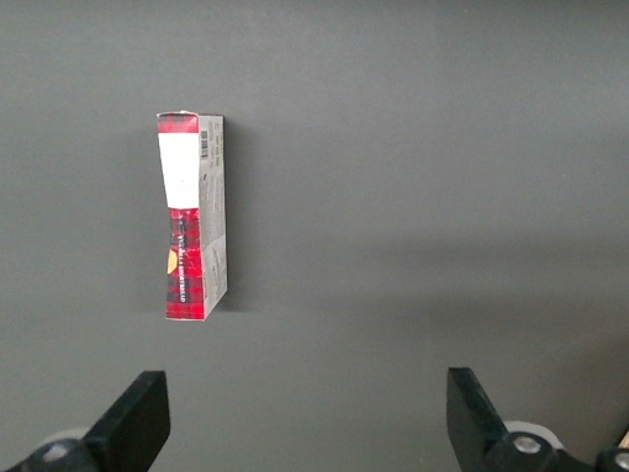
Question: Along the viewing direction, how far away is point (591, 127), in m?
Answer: Around 0.505 m

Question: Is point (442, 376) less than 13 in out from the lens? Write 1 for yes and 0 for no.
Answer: 0

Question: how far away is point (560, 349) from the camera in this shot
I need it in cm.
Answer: Around 56.5 cm

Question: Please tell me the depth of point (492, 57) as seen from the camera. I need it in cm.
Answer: Around 49.3 cm

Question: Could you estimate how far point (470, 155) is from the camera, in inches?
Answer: Around 20.4 in

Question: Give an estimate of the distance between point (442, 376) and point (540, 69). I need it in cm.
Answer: Around 38.7 cm

